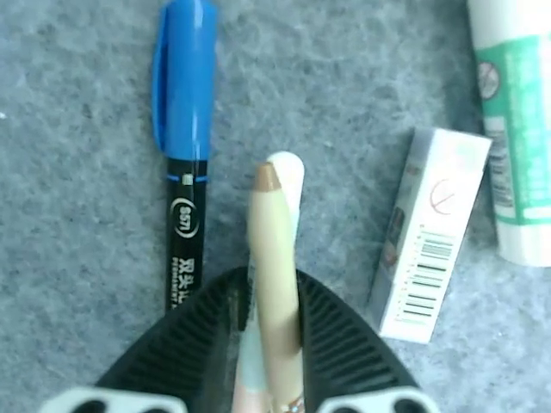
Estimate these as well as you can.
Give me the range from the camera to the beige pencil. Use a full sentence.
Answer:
The picture puts the beige pencil at a depth of 9.5 cm.
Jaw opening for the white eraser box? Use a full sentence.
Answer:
The real-world width of the white eraser box is close to 2.0 cm.
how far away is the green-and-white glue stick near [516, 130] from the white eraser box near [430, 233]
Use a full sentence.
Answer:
Taking depth into account, the white eraser box and the green-and-white glue stick are 3.3 cm apart.
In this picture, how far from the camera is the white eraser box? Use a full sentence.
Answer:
In this image, the depth of the white eraser box is roughly 10.3 cm.
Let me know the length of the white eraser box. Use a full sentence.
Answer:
The actual length of the white eraser box is close to 5.9 cm.
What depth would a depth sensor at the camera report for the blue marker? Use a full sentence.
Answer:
The estimated depth of the blue marker from the camera is 9.7 cm.
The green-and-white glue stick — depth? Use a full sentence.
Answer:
The estimated depth of the green-and-white glue stick from the camera is 9.8 cm.
